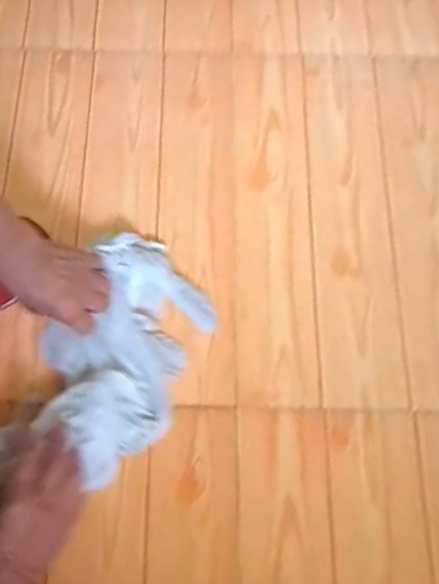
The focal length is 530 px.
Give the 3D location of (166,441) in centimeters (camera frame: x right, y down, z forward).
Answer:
(-6.1, 16.6, 59.8)

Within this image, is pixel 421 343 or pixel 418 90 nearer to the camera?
pixel 421 343

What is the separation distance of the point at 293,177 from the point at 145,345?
305mm

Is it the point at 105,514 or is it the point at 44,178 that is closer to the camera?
the point at 105,514

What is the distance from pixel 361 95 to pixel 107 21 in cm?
39.7

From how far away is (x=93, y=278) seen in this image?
1.933ft

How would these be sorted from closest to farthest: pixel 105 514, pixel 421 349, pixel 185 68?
pixel 105 514 → pixel 421 349 → pixel 185 68

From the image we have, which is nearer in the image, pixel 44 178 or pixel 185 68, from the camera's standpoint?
pixel 44 178

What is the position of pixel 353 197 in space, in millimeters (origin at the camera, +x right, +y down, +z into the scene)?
(178, -128, 725)

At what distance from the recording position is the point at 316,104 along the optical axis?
2.515 ft

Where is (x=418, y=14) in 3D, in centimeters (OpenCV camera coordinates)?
(30.7, -43.3, 83.9)

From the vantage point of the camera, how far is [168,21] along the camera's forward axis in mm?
794

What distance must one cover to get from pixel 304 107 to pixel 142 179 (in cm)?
25.7

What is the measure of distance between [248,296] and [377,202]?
0.223m

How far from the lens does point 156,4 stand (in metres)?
0.803

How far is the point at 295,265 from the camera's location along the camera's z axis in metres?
0.689

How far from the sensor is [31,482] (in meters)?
0.482

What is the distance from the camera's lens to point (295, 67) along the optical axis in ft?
2.569

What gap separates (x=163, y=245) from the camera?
0.666 m

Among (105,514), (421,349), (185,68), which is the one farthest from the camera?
(185,68)

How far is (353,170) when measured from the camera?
740 mm

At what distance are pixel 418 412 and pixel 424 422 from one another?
0.012 m

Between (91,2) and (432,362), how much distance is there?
2.340 feet
